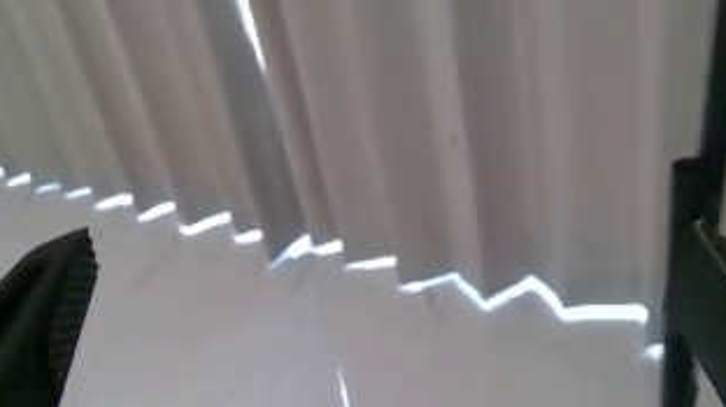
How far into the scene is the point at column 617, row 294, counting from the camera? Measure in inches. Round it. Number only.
54
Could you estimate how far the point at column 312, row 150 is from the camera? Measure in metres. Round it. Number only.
1.60
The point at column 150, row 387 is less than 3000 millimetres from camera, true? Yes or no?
Yes.
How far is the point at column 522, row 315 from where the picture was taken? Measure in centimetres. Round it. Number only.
145
